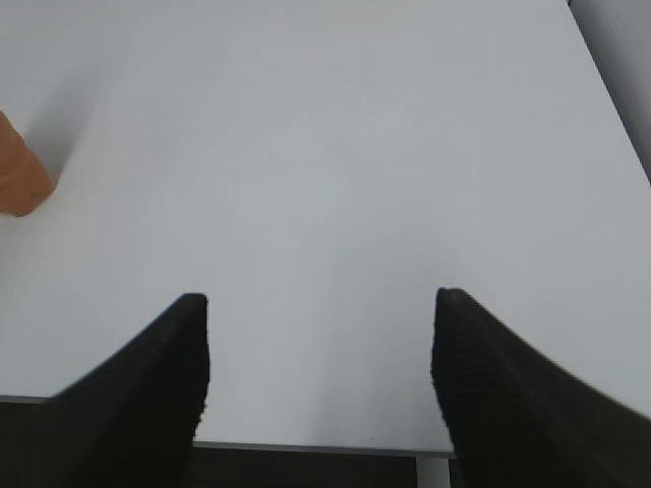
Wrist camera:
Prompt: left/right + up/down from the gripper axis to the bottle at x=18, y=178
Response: It's 25.3 centimeters to the left and 6.7 centimeters down.

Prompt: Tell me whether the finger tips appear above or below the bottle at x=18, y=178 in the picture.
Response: In the picture, the finger tips are below the bottle at x=18, y=178.

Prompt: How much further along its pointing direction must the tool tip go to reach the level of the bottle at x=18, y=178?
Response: About 31.4 centimeters, forward only.

